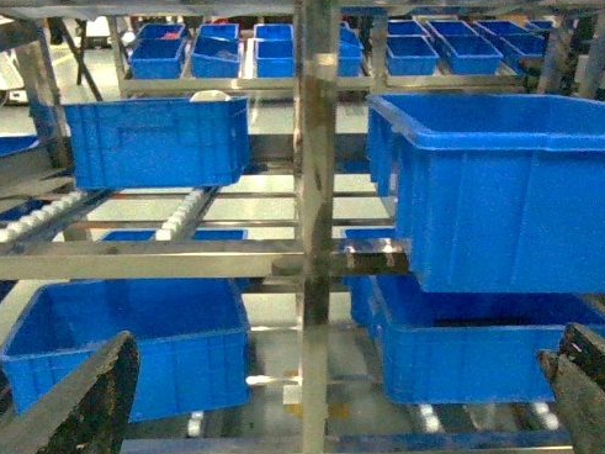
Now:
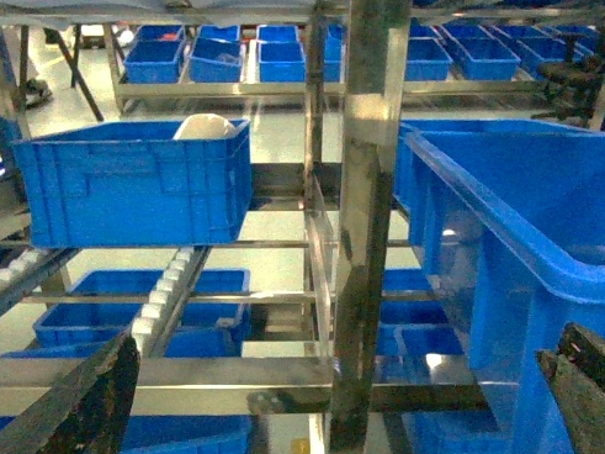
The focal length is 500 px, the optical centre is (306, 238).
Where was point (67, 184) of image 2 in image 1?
[104, 137]
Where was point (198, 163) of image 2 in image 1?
[207, 120]
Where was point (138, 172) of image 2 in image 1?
[160, 126]
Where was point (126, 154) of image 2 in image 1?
[151, 113]
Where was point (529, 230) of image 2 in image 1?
[417, 124]
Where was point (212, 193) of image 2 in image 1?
[217, 143]
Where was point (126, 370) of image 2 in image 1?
on the gripper
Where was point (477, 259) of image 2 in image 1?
[399, 160]
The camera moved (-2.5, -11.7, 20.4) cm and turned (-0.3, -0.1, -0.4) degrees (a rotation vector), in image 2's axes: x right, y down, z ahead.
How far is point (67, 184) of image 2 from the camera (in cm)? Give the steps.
In image 1: (104, 137)
Lens distortion: small
Without the rotation = (104, 137) rotated by (0.3, 0.1, 0.4) degrees = (106, 133)
Parallax in y = 133 − 184 = -51 px
Pixels from centre = 133 − 238 = -105 px
Depth = (focal length × move down − pixels from centre × move ahead) ÷ parallax = (500 × (-11.7) − (-105) × 20.4) ÷ (-51) = (-5850 − (-2142)) ÷ (-51) = -3708 ÷ (-51) = 72.7 cm
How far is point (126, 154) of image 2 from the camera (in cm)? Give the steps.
In image 1: (151, 113)
Lens distortion: small
Without the rotation = (151, 113) rotated by (0.3, 0.1, 0.4) degrees = (153, 109)
Parallax in y = 109 − 154 = -45 px
Pixels from centre = 109 − 238 = -129 px
Depth = (focal length × move down − pixels from centre × move ahead) ÷ parallax = (500 × (-11.7) − (-129) × 20.4) ÷ (-45) = (-5850 − (-2631.6)) ÷ (-45) = -3218.4 ÷ (-45) = 71.5 cm
